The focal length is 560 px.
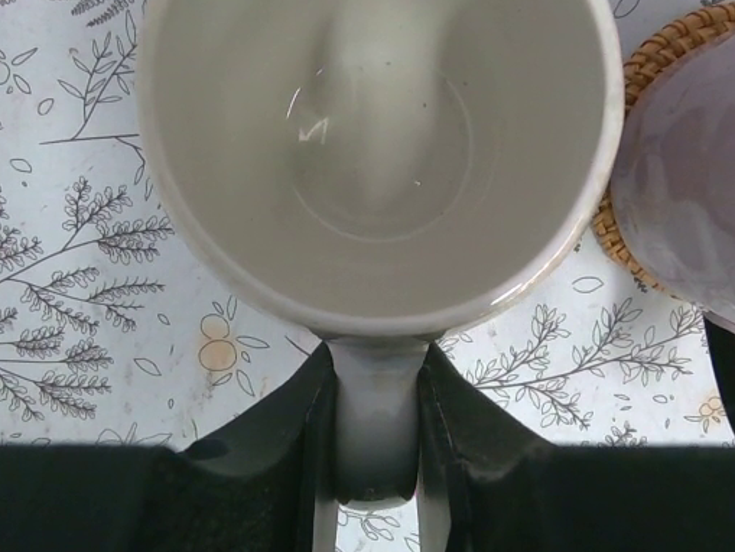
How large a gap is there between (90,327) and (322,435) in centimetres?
12.1

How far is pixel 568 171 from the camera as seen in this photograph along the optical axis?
9.8 cm

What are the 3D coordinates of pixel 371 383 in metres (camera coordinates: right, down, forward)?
(0.001, 0.022, 0.114)

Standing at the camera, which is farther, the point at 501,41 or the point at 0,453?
the point at 501,41

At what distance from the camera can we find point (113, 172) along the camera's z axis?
0.601 ft

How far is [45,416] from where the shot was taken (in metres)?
0.195

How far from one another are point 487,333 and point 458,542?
0.412 ft

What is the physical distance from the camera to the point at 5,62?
17.8 cm

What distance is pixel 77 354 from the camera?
0.630ft

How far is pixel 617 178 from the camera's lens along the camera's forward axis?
16.8cm

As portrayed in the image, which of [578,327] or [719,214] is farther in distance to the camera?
[578,327]

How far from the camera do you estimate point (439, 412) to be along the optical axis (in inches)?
3.65

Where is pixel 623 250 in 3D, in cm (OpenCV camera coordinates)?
(8.4, -0.8, 18.0)

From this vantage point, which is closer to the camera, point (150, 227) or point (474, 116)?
point (474, 116)

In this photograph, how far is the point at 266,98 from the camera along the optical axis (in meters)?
0.132

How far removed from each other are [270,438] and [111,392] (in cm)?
13.6
